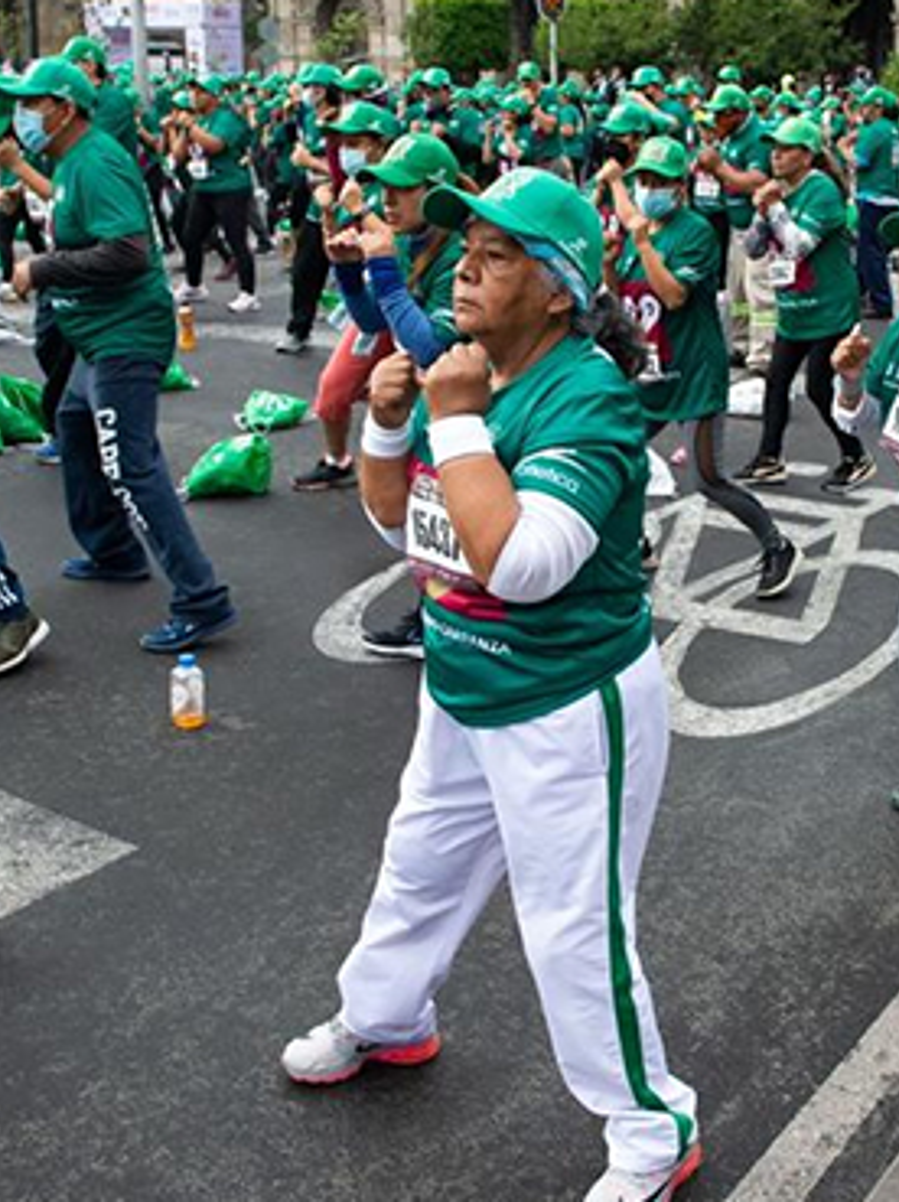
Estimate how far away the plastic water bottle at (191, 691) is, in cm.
606.6
